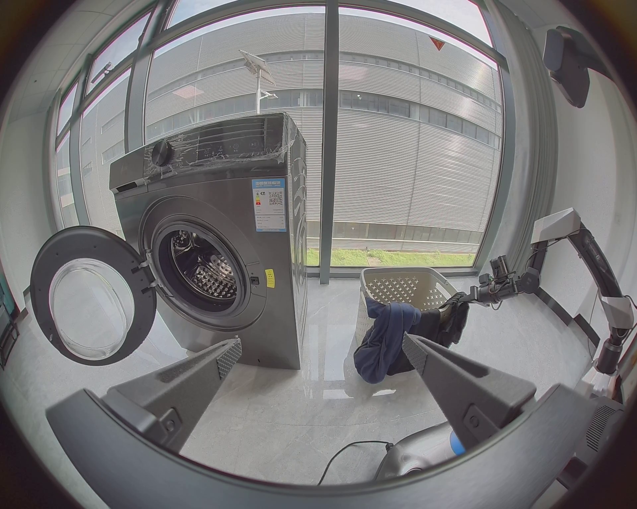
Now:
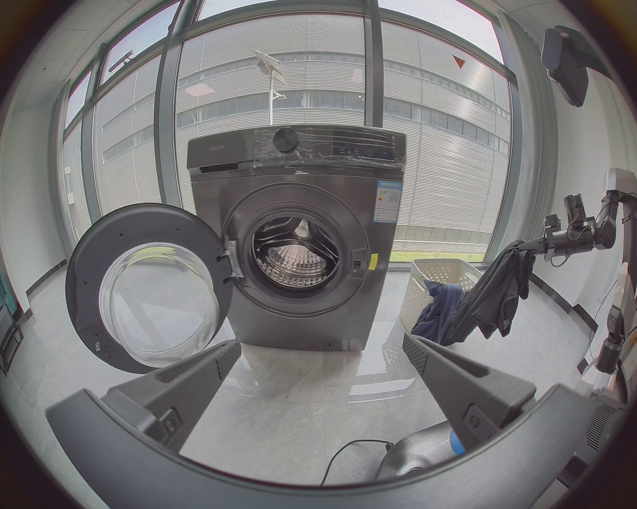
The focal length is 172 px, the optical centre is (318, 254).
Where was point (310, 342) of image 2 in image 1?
[241, 355]
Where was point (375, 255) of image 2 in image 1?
[270, 271]
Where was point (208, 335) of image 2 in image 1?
[123, 339]
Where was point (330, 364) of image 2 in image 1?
[262, 380]
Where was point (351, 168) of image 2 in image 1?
[218, 171]
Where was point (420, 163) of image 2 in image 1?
[390, 157]
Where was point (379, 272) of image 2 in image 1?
[281, 289]
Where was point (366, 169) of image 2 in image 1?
[235, 169]
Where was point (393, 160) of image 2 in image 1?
[263, 151]
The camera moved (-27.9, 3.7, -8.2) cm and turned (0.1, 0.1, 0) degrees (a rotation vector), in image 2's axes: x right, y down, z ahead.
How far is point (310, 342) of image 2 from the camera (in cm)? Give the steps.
Match in image 1: (241, 355)
Lens distortion: too large to triangulate
Depth by eye ≈ 67.6 cm
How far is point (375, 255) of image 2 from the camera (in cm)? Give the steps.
Match in image 1: (270, 271)
Lens distortion: small
With the camera's turn undone = (270, 271) rotated by (-0.1, -0.1, 0) degrees = (270, 271)
Parallax in x = 270 - 375 = -105 px
Pixels from centre = 270 - 318 = -48 px
Depth = (focal length · move right - pixels from centre · move ahead) / parallax = (172 · (-27.9) - (-48) · (-8.2)) / (-105) = (-4798.8 - 393.6) / (-105) = -5192.4 / (-105) = 49.5 cm
